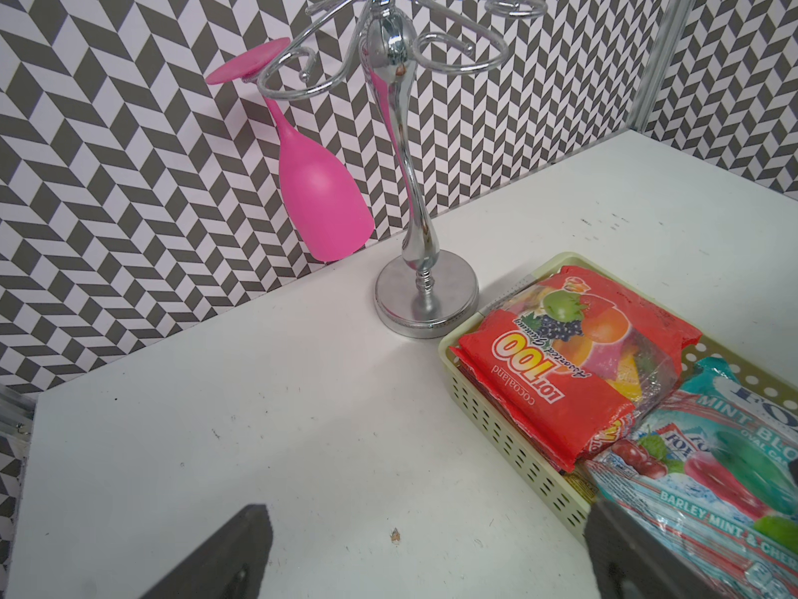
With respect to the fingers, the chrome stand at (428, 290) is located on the right.
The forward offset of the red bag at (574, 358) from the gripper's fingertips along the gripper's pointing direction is 17.4 cm.
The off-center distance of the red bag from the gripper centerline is 13.4 cm right.
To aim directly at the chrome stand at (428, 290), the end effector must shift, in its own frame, down.
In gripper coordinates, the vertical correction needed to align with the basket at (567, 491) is 13.8 cm down.
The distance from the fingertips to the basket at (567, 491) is 21.4 cm.
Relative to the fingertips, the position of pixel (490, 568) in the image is lower.
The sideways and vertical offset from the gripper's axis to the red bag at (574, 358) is 13.4 cm right and 6.4 cm down.
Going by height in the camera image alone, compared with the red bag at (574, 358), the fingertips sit lower.
